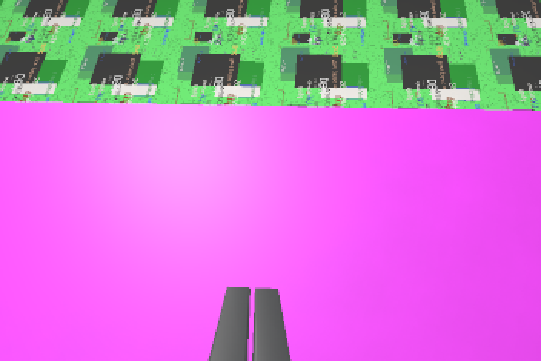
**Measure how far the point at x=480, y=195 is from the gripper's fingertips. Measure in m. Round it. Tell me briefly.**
Roughly 0.32 meters.

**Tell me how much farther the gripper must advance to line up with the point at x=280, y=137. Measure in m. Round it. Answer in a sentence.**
I'd say 0.33 meters.

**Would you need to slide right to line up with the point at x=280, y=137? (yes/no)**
Yes.

